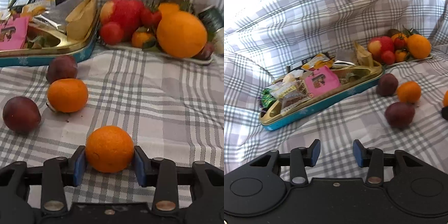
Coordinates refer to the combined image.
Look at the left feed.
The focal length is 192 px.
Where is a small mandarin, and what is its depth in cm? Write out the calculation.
Pixel: (109, 148)
Edges: (85, 148), (134, 150)
Apparent size = sqrt((134 - 85)**2 + (150 - 148)**2) = 49 px
True size ~ 3.4 cm
Depth = focal length * true size / apparent size = 192 * 3.4 / 49 = 13.3 cm
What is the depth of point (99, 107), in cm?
20.7
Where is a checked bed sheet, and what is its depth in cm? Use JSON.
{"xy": [195, 115], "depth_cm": 19.5}
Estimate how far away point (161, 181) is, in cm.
7.4
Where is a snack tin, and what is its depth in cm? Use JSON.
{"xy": [21, 61], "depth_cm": 24.8}
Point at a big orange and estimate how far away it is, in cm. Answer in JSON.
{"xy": [181, 34], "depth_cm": 22.6}
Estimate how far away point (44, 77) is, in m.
0.241
